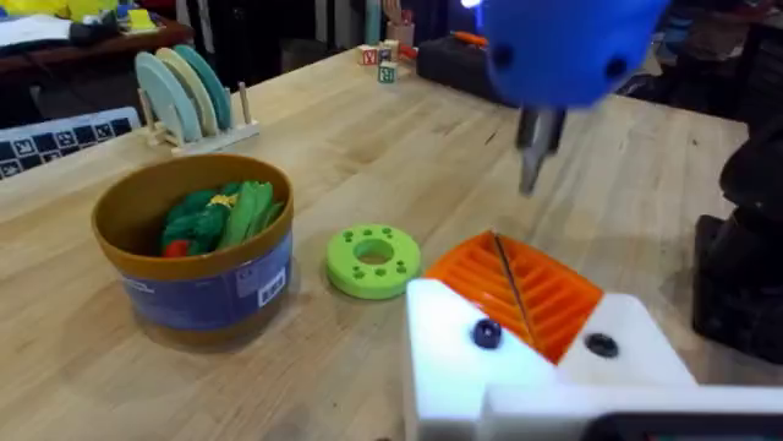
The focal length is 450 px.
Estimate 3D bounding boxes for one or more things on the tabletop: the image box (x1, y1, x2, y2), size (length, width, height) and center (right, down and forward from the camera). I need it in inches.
1. green plastic ring: [327, 224, 421, 300], [3.3, 3.2, 0.8], [-0.7, 1.6, 16.3] in

